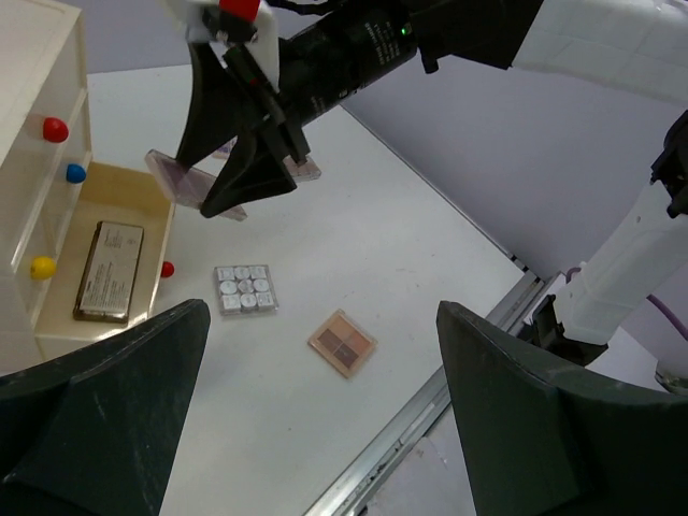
From the viewpoint of this photo, the spot at (343, 312) is 567 millimetres away.
Of the pair the spot at (161, 445) and the spot at (364, 426), the one farther out is the spot at (364, 426).
The distance from the camera to the spot at (188, 331) is 133 millimetres.
Comparing how far the spot at (341, 168) and the spot at (181, 496) are from the camera, the nearer is the spot at (181, 496).
